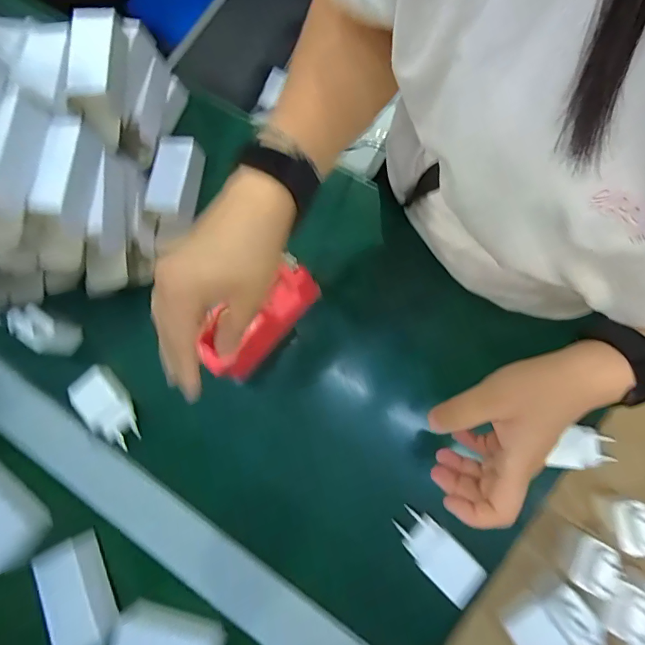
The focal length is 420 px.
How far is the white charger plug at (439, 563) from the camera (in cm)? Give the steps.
Edges: (392, 519), (471, 599)
Real span ≈ 10.2 cm
Span in pixels = √((471 - 392)² + (599 - 519)²) = 112 px
Depth = focal length · real span / span in pixels = 420 · 10.2 / 112 = 38.2 cm
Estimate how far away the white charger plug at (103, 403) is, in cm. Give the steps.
Edges: (85, 372), (138, 439)
Real span ≈ 9.1 cm
Span in pixels = √((138 - 85)² + (439 - 372)²) = 85 px
Depth = focal length · real span / span in pixels = 420 · 9.1 / 85 = 45.0 cm
